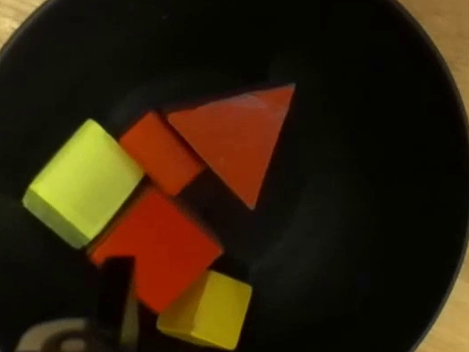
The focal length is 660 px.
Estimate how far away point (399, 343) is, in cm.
23.8
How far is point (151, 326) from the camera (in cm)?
27.2
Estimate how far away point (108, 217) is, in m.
0.232
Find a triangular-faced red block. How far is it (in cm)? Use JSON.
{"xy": [238, 139], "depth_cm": 22.8}
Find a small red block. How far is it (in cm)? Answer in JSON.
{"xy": [161, 151], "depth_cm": 22.8}
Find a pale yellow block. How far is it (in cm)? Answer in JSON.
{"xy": [85, 182], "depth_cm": 22.6}
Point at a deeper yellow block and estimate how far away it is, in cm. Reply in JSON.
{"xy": [209, 312], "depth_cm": 25.1}
